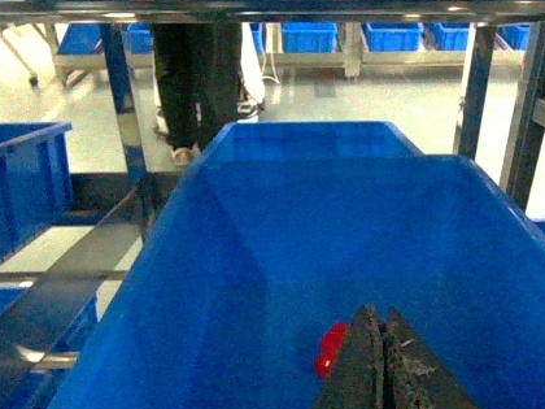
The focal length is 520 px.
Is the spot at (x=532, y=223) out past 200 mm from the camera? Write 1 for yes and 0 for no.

1

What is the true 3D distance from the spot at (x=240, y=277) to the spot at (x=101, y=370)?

It's about 359 mm.

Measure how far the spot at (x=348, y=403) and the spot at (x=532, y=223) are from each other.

About 425 mm apart.

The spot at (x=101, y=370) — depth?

About 303 mm.

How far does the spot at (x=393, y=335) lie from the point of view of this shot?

Its depth is about 86 mm.

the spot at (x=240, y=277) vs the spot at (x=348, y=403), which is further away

I'd go with the spot at (x=240, y=277).

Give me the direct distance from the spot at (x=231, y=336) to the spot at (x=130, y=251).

Just about 442 mm.

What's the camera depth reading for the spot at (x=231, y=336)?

The spot at (x=231, y=336) sits about 577 mm away.

